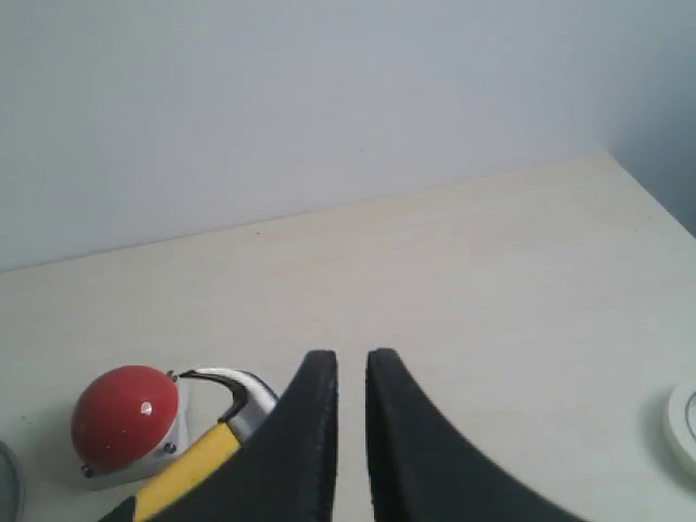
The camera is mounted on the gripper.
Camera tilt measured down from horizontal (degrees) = 43
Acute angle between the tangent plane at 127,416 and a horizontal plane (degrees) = 40
